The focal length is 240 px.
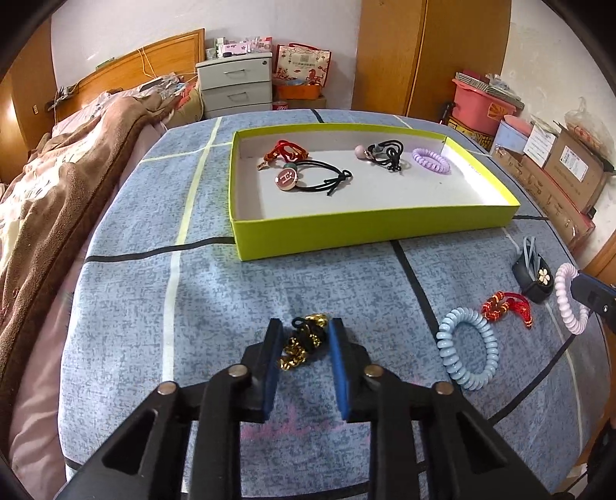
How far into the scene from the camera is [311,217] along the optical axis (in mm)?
128

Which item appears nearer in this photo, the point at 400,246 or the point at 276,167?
the point at 400,246

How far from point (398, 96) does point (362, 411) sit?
1.262 m

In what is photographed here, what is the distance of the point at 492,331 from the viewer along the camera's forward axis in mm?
116

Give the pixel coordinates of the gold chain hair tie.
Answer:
(305,340)

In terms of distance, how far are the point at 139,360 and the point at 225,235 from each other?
10.3 cm

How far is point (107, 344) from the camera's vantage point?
10.5cm

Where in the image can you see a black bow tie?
(385, 152)

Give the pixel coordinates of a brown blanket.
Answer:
[57,184]

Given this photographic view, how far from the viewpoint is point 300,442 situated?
0.089m

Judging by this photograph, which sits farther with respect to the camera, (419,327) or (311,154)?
(311,154)

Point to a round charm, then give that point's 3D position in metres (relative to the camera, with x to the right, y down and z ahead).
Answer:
(287, 179), at (-0.015, -0.073, 0.192)

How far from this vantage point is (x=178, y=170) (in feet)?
0.720

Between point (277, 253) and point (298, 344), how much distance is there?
5.9 centimetres

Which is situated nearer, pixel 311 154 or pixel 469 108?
pixel 311 154

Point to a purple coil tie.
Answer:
(431,160)

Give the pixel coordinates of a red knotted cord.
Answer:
[506,307]

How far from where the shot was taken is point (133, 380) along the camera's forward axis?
0.315 ft

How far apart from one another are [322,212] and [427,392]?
0.144 metres

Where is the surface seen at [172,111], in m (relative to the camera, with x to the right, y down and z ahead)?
(-0.575, -0.672, 0.754)

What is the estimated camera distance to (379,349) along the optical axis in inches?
4.71

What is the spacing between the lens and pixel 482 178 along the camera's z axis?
0.692ft

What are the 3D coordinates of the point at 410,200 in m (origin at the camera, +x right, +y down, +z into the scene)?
(0.097, -0.059, 0.195)
